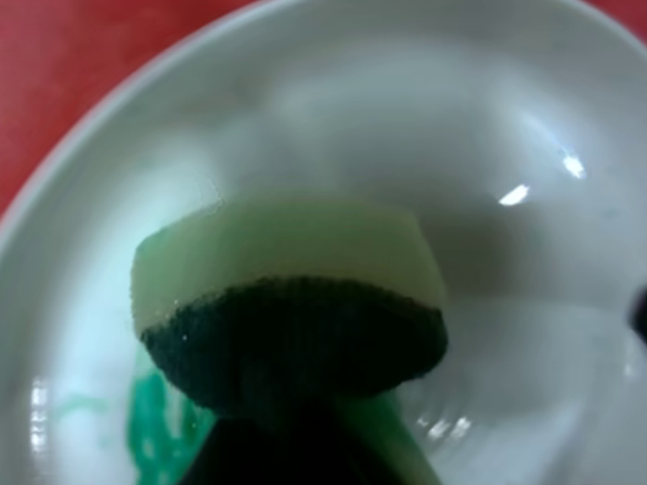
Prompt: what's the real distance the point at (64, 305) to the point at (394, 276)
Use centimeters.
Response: 7 centimetres

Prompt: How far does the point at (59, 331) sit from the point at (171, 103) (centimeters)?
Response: 5 centimetres

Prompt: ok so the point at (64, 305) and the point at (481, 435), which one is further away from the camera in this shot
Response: the point at (481, 435)

